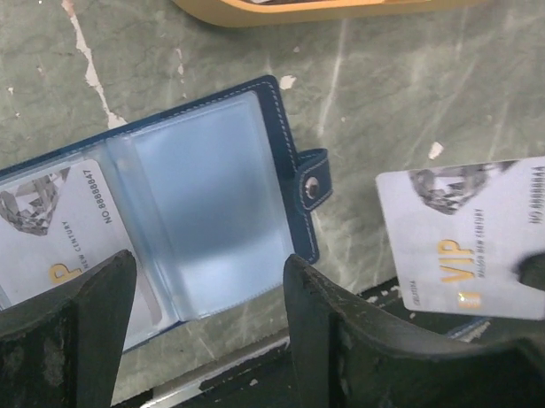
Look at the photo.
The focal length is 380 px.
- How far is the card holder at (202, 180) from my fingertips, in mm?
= 39
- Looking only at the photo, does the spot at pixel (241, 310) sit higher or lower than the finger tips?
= lower
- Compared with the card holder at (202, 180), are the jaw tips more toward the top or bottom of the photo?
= bottom
